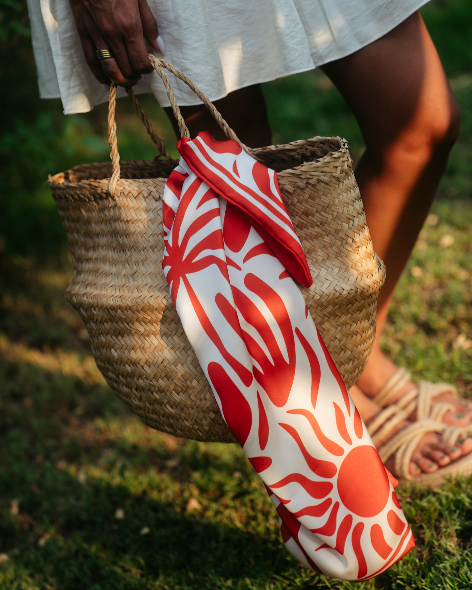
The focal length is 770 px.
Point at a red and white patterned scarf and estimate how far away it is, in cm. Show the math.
Location: (275, 363)
Endpoints: (183, 140), (364, 579)
Size in pixels = sqrt((364 - 183)^2 + (579 - 140)^2) = 475 px
Physical size: about 50.5 cm
Distance from the camera = focal length * physical size / size in pixels = 770 * 50.5 / 475 = 81.9 cm
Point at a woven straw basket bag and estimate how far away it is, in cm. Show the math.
Location: (143, 292)
Endpoints: (67, 295), (367, 239)
Size in pixels = sqrt((367 - 67)^2 + (295 - 239)^2) = 305 px
Physical size: about 34.5 cm
Distance from the camera = focal length * physical size / size in pixels = 770 * 34.5 / 305 = 87.1 cm
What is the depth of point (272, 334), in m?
0.804
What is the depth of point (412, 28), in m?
0.939
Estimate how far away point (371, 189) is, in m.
1.017
